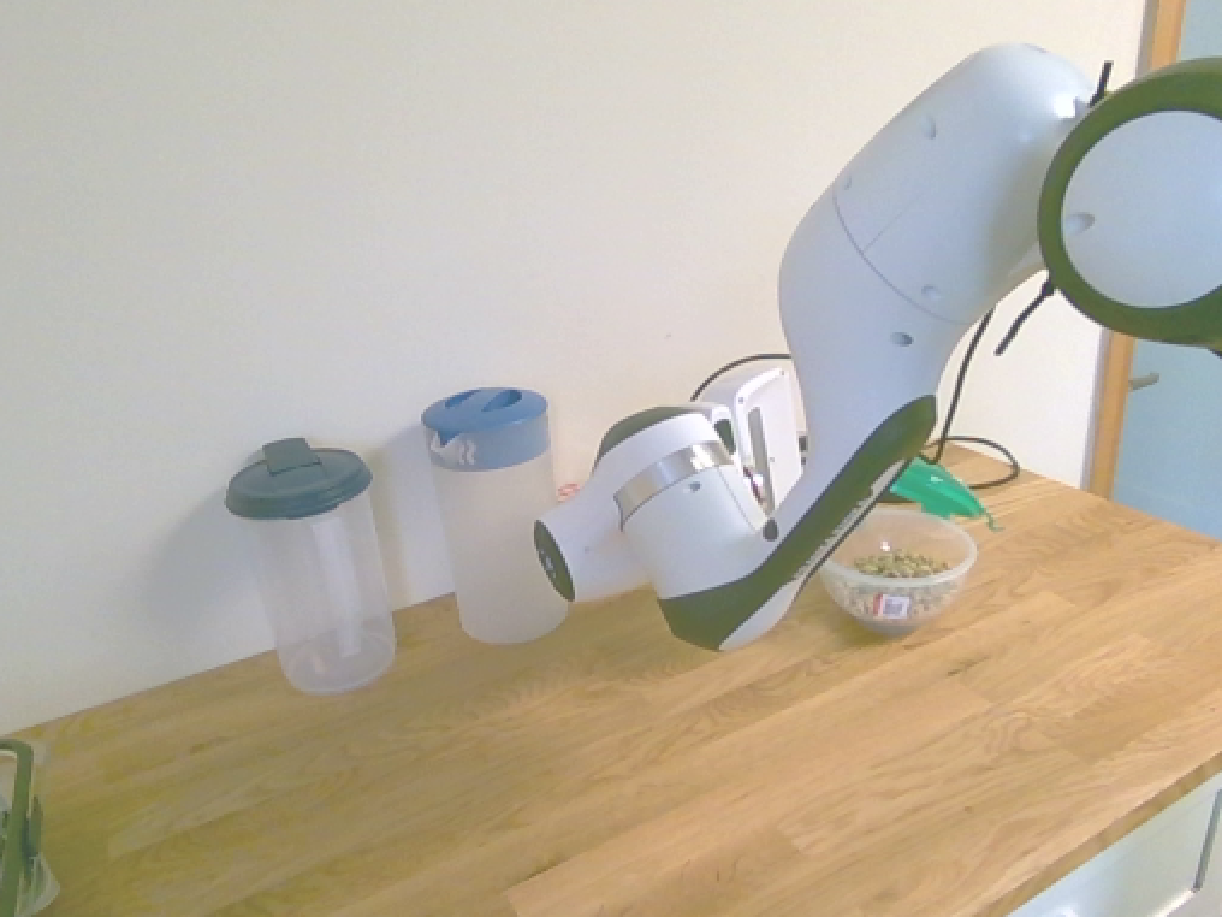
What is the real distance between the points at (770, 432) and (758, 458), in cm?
2.6
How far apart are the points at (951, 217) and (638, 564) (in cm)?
37.3
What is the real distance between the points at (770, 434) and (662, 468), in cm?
20.0
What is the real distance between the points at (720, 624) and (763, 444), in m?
0.234
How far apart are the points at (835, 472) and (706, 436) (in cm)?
14.4
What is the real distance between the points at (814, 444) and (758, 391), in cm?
26.7
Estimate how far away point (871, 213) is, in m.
0.467
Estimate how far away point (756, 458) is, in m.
0.827
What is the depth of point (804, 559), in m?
0.599
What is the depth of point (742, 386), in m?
0.797
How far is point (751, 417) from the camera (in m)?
0.817
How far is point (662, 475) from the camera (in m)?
0.658
